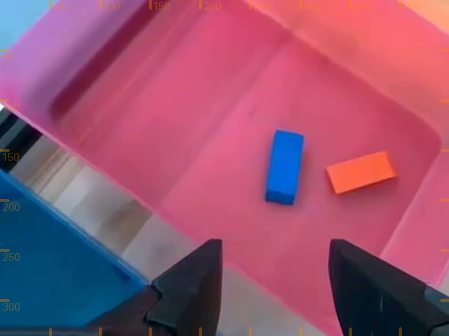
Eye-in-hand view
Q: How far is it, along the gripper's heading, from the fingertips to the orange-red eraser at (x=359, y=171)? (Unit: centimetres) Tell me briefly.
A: Around 14.3 cm to go.
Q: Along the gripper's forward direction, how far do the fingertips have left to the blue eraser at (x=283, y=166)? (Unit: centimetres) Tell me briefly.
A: Estimated 14.0 cm.
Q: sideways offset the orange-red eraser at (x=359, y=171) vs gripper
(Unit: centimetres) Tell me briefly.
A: Approximately 6.6 cm right.
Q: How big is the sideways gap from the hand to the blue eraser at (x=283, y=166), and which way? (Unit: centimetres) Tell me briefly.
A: 1.3 cm right, more or less.
